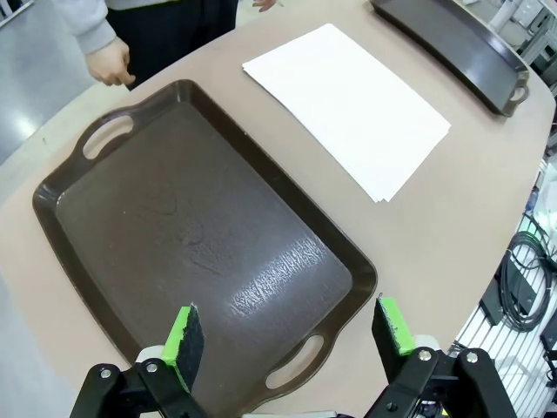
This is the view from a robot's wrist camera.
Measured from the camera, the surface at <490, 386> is 0.07 m away.
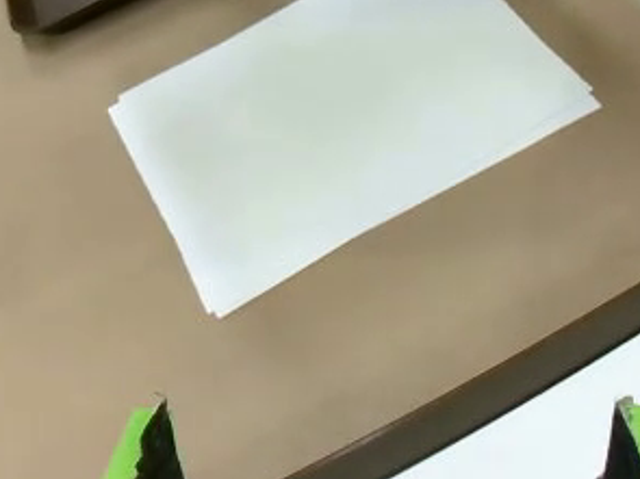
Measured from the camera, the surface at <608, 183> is 0.47 m away.
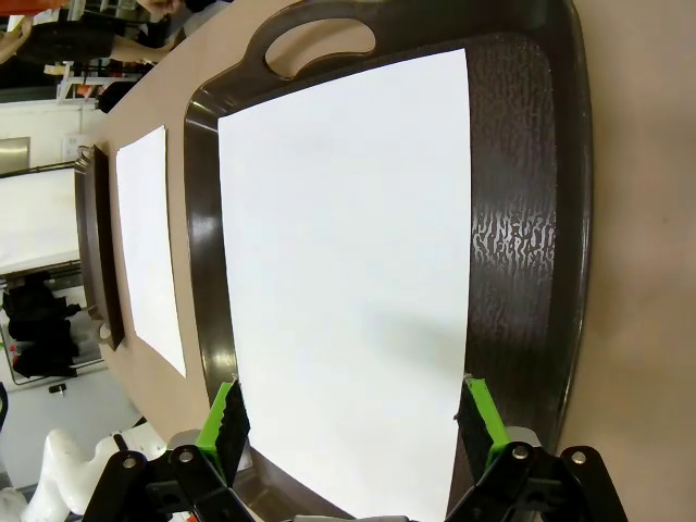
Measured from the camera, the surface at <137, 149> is 0.46 m away.
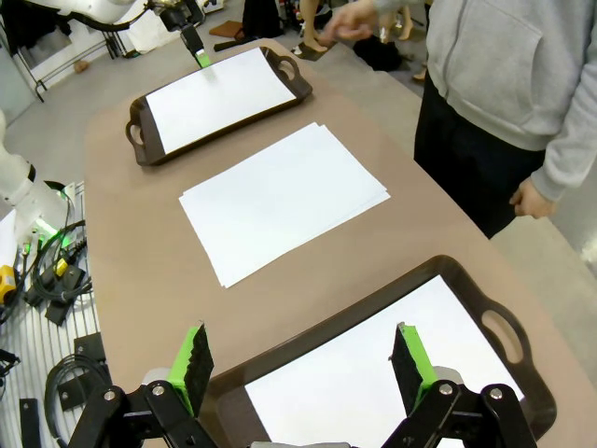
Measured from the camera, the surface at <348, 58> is 2.29 m away.
